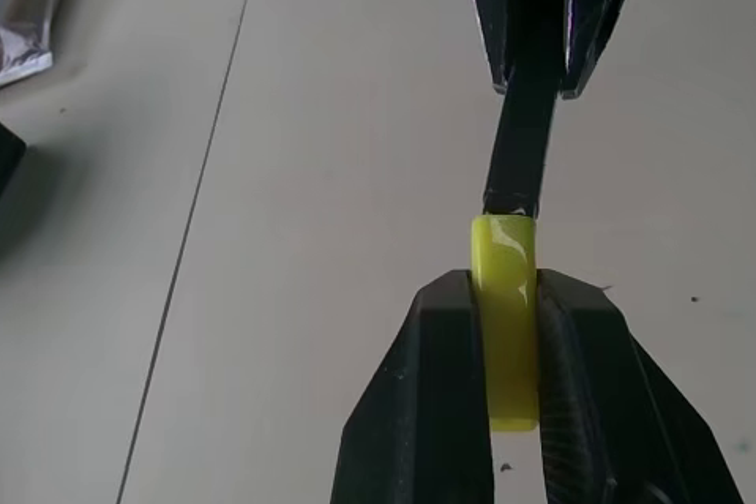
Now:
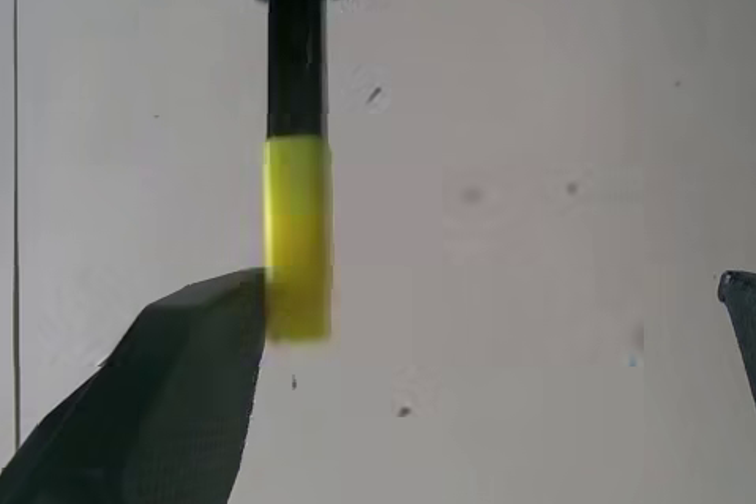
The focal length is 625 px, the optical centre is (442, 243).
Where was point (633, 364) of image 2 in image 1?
hidden
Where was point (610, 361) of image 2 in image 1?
hidden
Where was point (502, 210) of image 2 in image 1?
hidden
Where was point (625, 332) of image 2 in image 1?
hidden
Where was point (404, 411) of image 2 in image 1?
hidden
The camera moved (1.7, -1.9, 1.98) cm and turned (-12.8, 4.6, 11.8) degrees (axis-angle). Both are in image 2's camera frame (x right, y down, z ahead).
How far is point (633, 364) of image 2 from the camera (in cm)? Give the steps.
In image 1: hidden, so can't triangulate
Estimated depth ~ 15.9 cm
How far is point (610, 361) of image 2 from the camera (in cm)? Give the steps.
In image 1: hidden, so can't triangulate
Estimated depth ~ 16.2 cm
